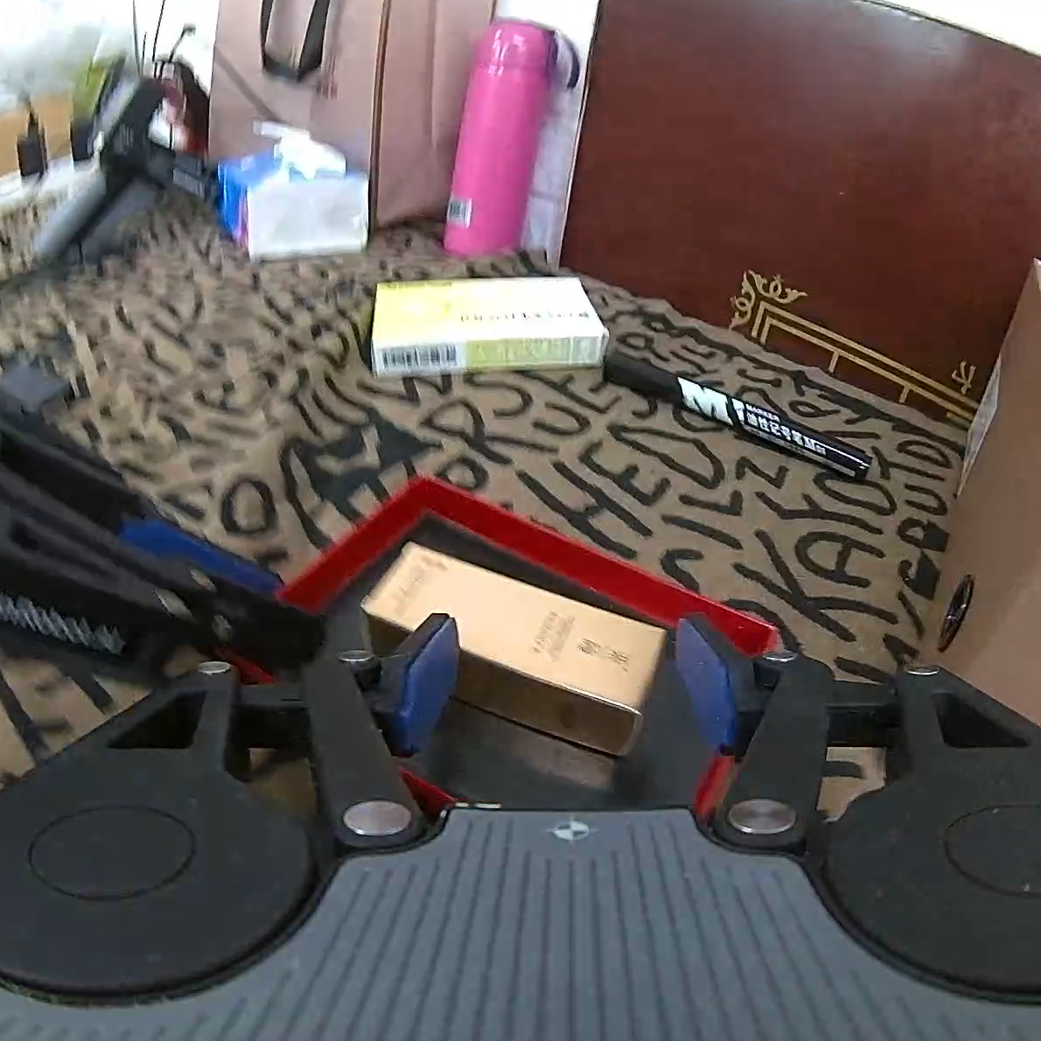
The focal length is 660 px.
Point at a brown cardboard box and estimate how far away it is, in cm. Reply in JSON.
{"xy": [564, 667], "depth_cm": 16.1}
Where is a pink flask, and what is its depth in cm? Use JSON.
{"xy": [516, 59], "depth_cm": 42.6}
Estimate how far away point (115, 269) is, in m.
0.414
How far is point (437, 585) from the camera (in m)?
0.182
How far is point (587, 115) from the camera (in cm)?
45.3
